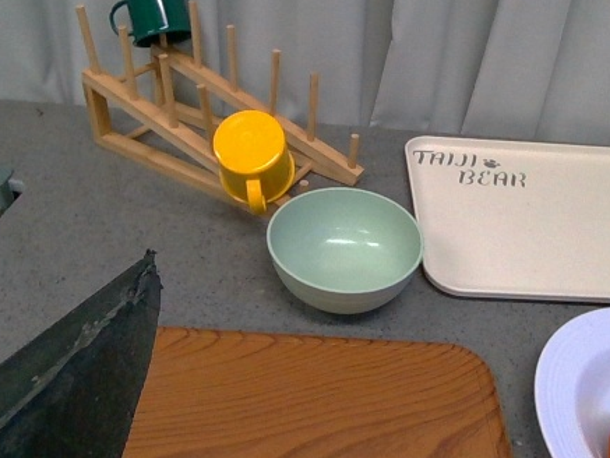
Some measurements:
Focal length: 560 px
What is the lateral distance, with direction, from the gripper tips to the plate at (588, 379)? A rough figure will do. Answer: My estimate is 18 centimeters to the right.
wrist cam: the wooden board at (256, 419) above or below the jaws' center line, how far
A rough figure will do. Answer: Offset is 27 centimeters down.
What's the horizontal offset of the wooden board at (256, 419) from the tool tip in this view? A rough figure will do. Answer: Should be 6 centimeters to the left.
Ignoring left-right and up-down, how far ahead of the fingers along the tool axis is the wooden board at (256, 419)? A rough figure will do. Answer: Approximately 17 centimeters.
